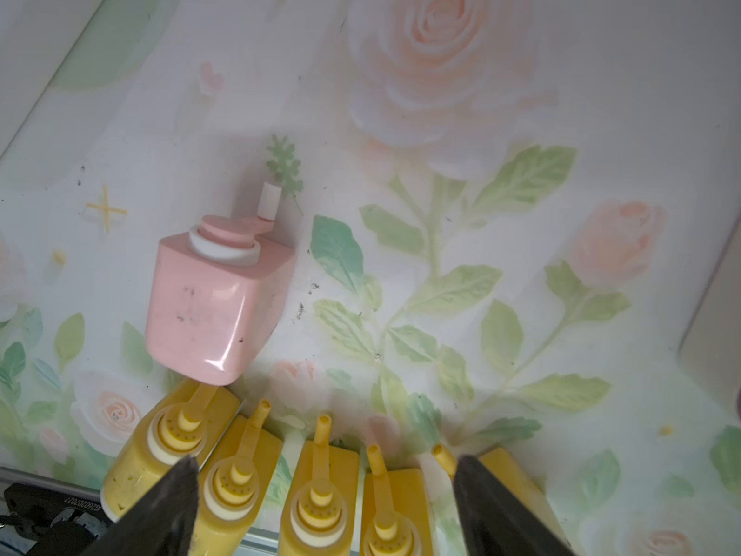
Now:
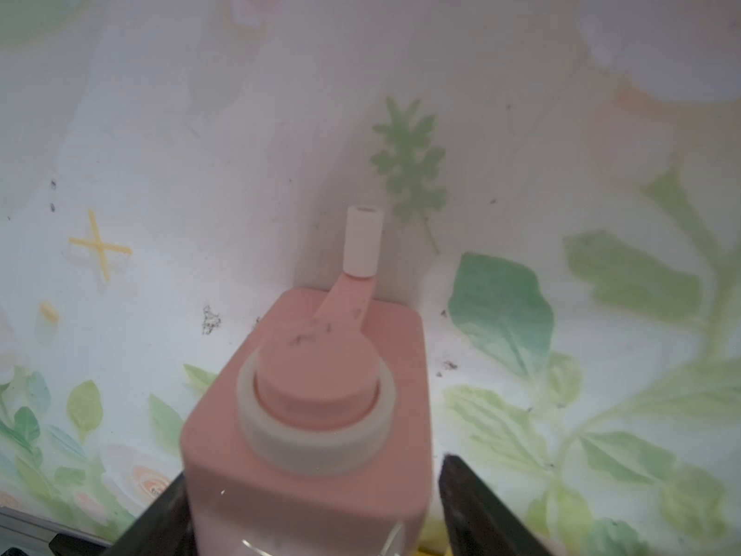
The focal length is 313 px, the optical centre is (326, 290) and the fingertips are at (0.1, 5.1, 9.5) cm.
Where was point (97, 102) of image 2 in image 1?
[120, 123]
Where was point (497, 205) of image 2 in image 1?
[327, 190]
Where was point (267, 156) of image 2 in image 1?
[212, 158]
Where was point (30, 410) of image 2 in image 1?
[21, 344]
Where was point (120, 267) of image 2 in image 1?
[118, 223]
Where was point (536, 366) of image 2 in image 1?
[358, 284]
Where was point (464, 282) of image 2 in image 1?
[317, 232]
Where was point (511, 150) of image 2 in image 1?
[329, 162]
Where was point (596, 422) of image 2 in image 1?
[394, 320]
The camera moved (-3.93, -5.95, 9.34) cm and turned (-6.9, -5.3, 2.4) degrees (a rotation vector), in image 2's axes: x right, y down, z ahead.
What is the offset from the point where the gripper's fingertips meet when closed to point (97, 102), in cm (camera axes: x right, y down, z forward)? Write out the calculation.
Same point in image 1: (120, 123)
Lens distortion: small
Without the rotation = (120, 123) rotated by (6.9, 5.3, -2.4) degrees = (139, 91)
Disparity in x = 139 - 97 = 42 px
Pixels from centre = 139 - 326 = -187 px
Depth = (focal length * move right - pixels from centre * move ahead) / disparity = (313 * (-3.93) - (-187) * 9.34) / 42 = (-1230.09 - (-1746.58)) / 42 = 516.49 / 42 = 12.3 cm
Right of the camera ≈ -9.0 cm
Down from the camera ≈ -6.9 cm
Offset = (right, down, depth) - fingertips = (-9.0, -6.9, 12.3) - (0.1, 5.1, 9.5) = (-9.1, -12.0, 2.8) cm
Between the fingers? no
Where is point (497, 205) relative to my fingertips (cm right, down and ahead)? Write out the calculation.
Same point in image 1: (327, 190)
Lens distortion: small
Without the rotation = (327, 190) rotated by (6.9, 5.3, -2.4) degrees = (352, 145)
Disparity in x = 352 - 497 = -145 px
Pixels from centre = 352 - 326 = 26 px
Depth = (focal length * move right - pixels from centre * move ahead) / disparity = (313 * (-3.93) - 26 * 9.34) / (-145) = (-1230.09 - 242.84) / (-145) = -1472.93 / (-145) = 10.2 cm
Right of the camera ≈ 5.6 cm
Down from the camera ≈ -2.5 cm
Offset = (right, down, depth) - fingertips = (5.6, -2.5, 10.2) - (0.1, 5.1, 9.5) = (5.5, -7.6, 0.7) cm
Between the fingers? no
